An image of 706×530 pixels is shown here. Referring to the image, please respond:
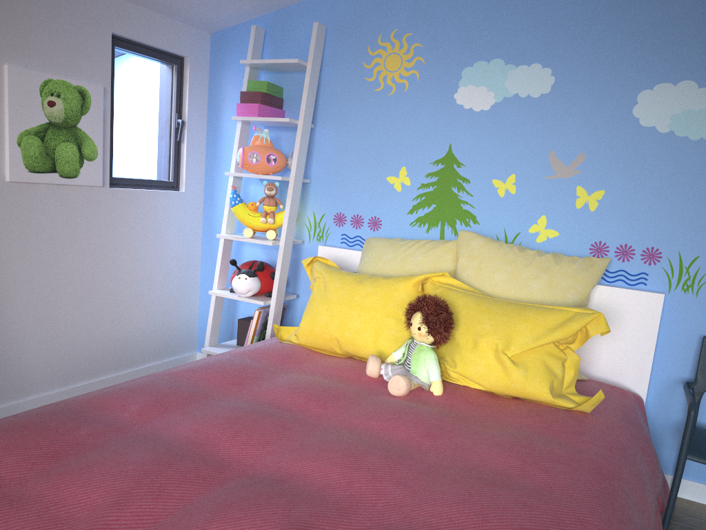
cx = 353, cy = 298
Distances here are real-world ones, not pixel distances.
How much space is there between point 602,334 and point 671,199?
726mm

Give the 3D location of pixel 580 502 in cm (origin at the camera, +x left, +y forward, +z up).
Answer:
(-52, 141, -47)

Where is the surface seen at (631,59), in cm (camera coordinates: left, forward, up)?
(-108, 236, 92)

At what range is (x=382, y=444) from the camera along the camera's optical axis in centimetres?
156

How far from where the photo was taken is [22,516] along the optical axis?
3.81 ft

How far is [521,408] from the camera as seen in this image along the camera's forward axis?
191 cm

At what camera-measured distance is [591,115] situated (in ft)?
8.03

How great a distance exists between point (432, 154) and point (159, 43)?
1.45 meters

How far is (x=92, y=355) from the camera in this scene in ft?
9.61

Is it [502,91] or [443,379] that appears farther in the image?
[502,91]

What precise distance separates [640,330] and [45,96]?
2560 millimetres

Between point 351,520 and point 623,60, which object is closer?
point 351,520

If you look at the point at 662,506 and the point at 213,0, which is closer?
the point at 662,506

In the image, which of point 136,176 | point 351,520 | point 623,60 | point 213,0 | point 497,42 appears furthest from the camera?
point 136,176

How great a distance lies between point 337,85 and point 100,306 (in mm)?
1559

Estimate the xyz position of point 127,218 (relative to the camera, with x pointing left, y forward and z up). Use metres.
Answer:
(1.10, 2.98, 0.39)

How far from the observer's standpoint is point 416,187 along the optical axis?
2832mm

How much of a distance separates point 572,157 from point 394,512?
1798mm

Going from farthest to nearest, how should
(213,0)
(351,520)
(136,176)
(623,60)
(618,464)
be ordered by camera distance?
(136,176) → (213,0) → (623,60) → (618,464) → (351,520)

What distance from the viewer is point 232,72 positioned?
3.24 metres

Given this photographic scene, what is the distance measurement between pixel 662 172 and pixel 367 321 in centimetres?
128

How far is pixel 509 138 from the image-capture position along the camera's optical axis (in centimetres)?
261

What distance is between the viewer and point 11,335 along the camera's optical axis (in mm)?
2545
